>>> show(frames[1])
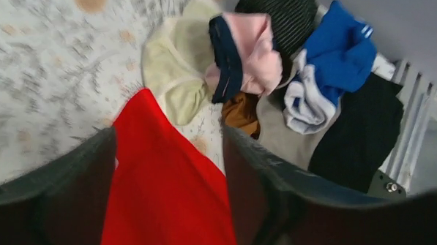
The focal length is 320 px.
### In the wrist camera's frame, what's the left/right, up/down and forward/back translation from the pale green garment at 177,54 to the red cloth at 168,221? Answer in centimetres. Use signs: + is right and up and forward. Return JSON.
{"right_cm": -1.1, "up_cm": -20.8, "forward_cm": -3.0}

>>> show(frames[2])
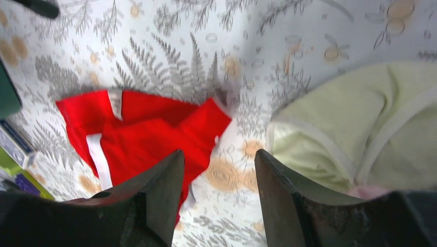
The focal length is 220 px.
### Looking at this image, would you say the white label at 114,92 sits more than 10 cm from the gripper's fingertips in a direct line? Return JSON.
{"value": true}

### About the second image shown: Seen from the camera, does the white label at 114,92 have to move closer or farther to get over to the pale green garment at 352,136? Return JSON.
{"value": "closer"}

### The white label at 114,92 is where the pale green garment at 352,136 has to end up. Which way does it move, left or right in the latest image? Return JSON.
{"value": "left"}

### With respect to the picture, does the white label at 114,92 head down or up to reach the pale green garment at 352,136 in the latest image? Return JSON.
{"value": "down"}

